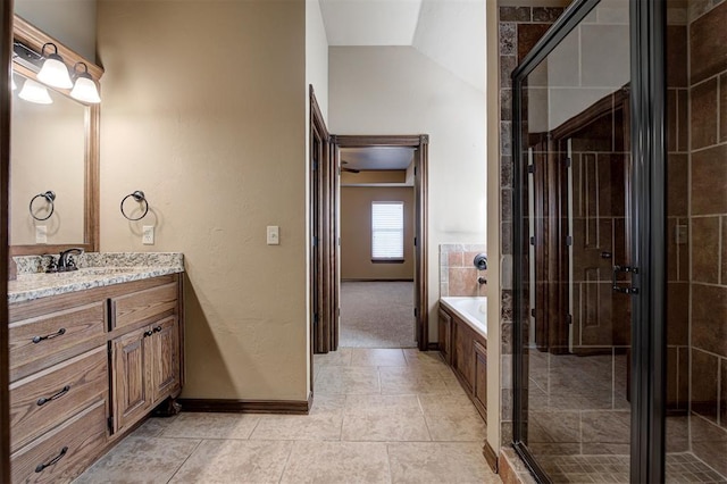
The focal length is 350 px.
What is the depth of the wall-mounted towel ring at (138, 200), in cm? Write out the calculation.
Endpoints: (134, 190), (134, 221)
True size ≈ 19.7 cm
Size in the image = 221 - 190 = 31 px
Depth = focal length * true size / size in the image = 350 * 19.7 / 31 = 222.4 cm
